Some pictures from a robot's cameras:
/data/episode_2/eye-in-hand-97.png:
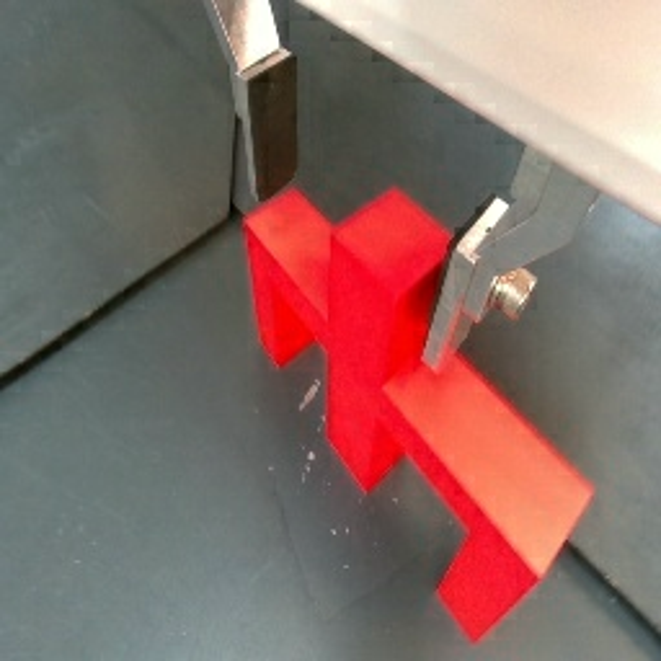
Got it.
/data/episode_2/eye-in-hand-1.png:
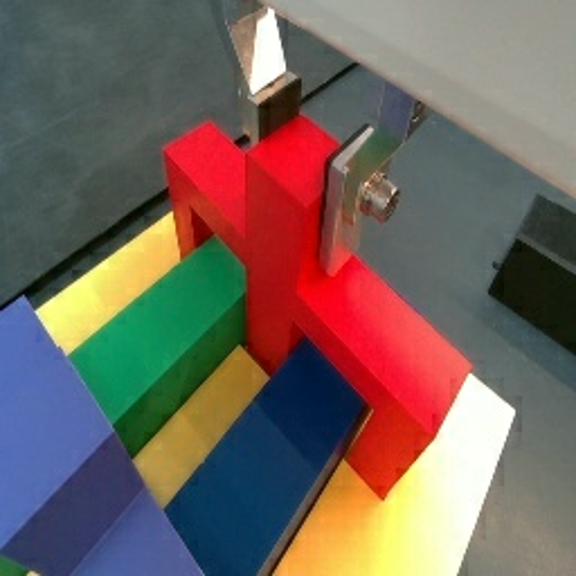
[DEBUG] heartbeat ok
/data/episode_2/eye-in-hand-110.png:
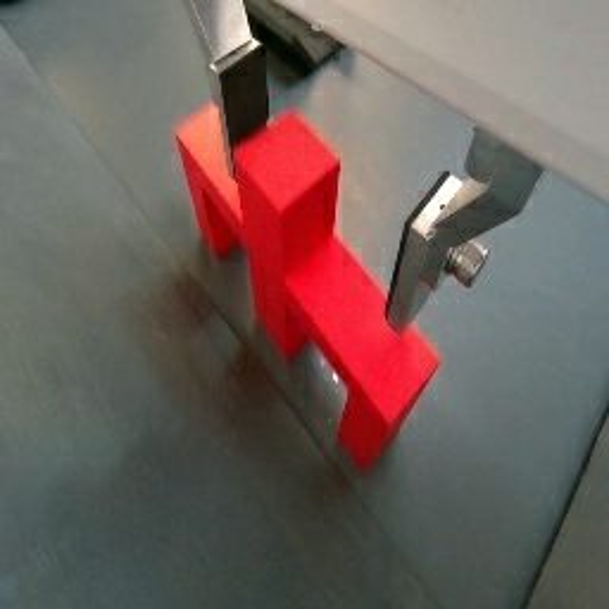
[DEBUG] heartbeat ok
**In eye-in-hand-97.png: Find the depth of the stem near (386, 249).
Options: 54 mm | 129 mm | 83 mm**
129 mm

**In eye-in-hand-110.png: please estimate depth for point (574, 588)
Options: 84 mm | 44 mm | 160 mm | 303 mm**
160 mm

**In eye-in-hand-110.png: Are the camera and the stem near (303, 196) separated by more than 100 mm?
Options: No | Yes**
Yes

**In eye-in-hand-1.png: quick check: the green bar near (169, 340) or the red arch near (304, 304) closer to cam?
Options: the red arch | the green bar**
the red arch

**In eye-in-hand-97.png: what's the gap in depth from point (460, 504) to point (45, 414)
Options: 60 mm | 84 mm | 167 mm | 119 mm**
84 mm

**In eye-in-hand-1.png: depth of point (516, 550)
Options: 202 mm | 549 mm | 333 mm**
202 mm

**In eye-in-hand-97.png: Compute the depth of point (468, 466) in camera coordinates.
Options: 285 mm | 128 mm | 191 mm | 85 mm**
128 mm

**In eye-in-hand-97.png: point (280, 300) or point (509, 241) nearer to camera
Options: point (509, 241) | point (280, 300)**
point (509, 241)

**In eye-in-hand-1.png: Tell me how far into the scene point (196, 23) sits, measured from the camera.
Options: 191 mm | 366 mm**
366 mm

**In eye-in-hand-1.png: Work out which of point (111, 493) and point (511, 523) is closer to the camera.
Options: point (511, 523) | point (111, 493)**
point (111, 493)

